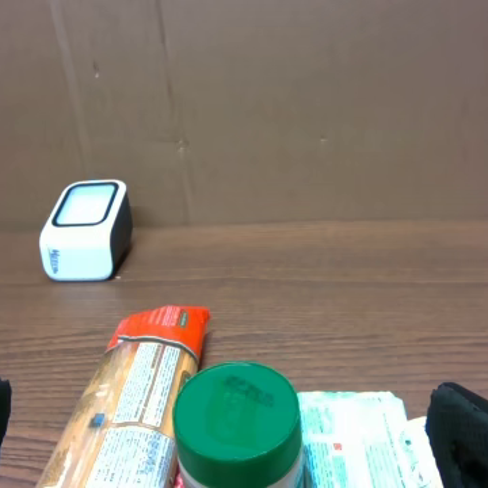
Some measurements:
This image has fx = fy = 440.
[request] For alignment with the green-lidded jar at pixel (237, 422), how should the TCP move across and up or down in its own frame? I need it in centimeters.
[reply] right by 0.8, then down by 9.7
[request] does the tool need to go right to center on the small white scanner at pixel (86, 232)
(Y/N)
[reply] N.
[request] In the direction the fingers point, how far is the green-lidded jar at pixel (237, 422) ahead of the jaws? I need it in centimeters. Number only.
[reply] 8.6
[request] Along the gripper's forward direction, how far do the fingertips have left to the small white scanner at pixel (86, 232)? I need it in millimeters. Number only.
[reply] 397
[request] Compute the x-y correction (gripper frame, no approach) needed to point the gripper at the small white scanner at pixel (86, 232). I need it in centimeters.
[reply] left by 15.8, then down by 13.1
